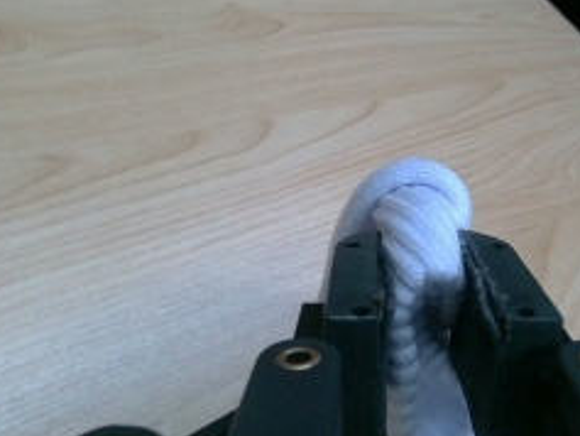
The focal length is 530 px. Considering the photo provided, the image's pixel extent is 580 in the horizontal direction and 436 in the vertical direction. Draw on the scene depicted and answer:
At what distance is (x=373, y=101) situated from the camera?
0.269m

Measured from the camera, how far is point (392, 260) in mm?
97

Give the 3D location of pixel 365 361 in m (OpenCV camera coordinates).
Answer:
(0.011, 0.021, 0.076)

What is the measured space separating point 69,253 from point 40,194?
0.023 m

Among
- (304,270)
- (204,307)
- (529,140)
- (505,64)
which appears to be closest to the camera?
(204,307)

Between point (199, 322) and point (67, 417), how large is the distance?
0.044 meters

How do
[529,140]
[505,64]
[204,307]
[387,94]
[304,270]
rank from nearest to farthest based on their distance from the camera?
[204,307]
[304,270]
[387,94]
[529,140]
[505,64]

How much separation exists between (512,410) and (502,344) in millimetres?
10

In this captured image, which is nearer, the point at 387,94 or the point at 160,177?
the point at 160,177

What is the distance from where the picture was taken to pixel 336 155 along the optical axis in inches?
9.27

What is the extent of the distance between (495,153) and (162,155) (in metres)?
0.175

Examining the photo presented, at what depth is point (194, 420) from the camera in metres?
0.150

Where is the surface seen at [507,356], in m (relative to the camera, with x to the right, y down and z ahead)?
(0.031, 0.020, 0.071)

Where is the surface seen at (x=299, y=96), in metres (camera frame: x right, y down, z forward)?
(0.006, -0.056, 0.252)

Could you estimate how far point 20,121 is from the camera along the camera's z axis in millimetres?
194

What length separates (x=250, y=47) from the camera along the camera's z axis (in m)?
0.261

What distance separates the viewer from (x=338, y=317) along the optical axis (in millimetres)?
77

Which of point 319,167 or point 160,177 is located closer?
point 160,177

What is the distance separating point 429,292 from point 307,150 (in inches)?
5.73

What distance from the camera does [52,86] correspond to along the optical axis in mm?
208

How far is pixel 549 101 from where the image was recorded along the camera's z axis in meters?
0.336

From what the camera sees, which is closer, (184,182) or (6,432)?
(6,432)

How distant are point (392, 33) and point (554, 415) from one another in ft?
0.941
